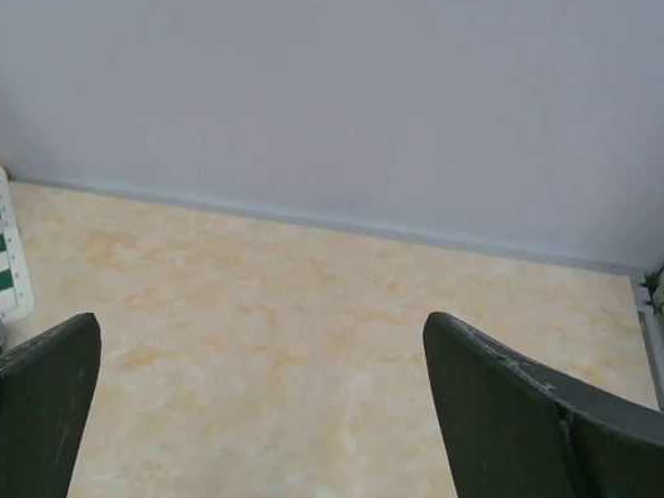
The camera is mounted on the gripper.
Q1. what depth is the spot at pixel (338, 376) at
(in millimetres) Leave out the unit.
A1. 588

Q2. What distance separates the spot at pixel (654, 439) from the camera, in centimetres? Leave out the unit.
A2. 7.0

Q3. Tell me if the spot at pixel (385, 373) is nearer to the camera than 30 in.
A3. yep

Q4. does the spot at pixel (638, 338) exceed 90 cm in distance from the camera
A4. nope

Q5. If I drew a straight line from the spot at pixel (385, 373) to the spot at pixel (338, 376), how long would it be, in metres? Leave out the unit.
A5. 0.052

